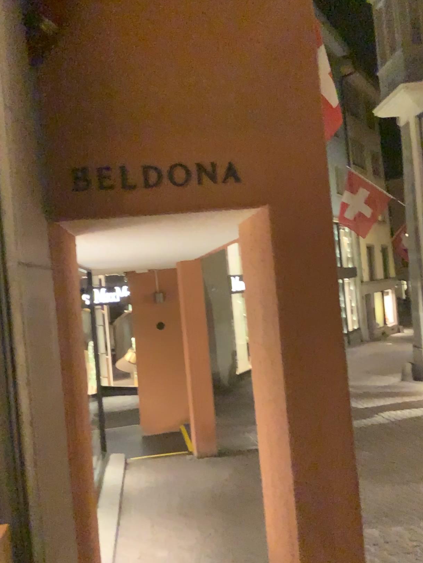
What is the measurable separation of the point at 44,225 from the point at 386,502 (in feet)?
13.2

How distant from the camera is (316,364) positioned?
2.42 m

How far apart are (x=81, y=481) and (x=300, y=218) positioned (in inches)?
57.5

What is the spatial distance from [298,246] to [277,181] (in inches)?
11.8

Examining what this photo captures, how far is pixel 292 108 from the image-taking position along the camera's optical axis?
95.5 inches

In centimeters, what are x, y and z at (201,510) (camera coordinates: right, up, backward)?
(-9, -200, -489)

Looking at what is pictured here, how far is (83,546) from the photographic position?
239cm

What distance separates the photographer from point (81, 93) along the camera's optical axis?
2306 millimetres

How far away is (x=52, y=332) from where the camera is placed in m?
1.92

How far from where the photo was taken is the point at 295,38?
8.00ft

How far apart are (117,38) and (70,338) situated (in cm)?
131

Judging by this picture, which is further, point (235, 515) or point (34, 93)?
point (235, 515)

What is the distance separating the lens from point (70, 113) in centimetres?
230

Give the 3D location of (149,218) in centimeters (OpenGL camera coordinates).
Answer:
(-27, 28, -244)

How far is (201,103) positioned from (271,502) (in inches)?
80.8

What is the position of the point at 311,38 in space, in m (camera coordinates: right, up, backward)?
(0.44, 1.09, -2.46)

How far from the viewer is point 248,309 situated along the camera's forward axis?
2.83m

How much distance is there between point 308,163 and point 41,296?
1.27 m

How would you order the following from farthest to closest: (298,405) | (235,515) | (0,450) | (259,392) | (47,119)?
1. (235,515)
2. (259,392)
3. (298,405)
4. (47,119)
5. (0,450)

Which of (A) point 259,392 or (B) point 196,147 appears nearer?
(B) point 196,147

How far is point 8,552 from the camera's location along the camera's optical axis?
168cm

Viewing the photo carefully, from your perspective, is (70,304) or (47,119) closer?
(47,119)

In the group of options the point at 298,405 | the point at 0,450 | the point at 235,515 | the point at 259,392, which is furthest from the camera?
the point at 235,515
